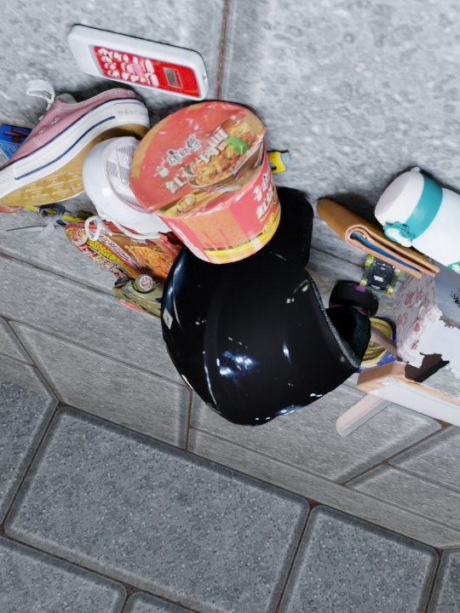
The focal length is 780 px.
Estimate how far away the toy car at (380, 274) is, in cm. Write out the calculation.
Opposite edges: (363, 269), (397, 280)
Actual span across the line of sight: about 4.3 cm
Apparent span = sqrt((397 - 363)^2 + (280 - 269)^2) = 36 px
Depth = focal length * actual span / apparent span = 780 * 4.3 / 36 = 93.2 cm
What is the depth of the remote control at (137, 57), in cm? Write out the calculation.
Opposite edges: (68, 45), (207, 77)
Actual span across the line of sight: about 13.3 cm
Apparent span = sqrt((207 - 68)^2 + (77 - 45)^2) = 143 px
Depth = focal length * actual span / apparent span = 780 * 13.3 / 143 = 72.5 cm
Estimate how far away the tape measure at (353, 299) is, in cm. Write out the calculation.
Opposite edges: (330, 294), (379, 305)
Actual span across the line of sight: about 6.6 cm
Apparent span = sqrt((379 - 330)^2 + (305 - 294)^2) = 50 px
Depth = focal length * actual span / apparent span = 780 * 6.6 / 50 = 103.0 cm
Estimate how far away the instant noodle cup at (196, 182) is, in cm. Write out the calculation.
Opposite edges: (213, 100), (213, 263)
Actual span across the line of sight: about 16.2 cm
Apparent span = 263 - 100 = 163 px
Depth = focal length * actual span / apparent span = 780 * 16.2 / 163 = 77.5 cm
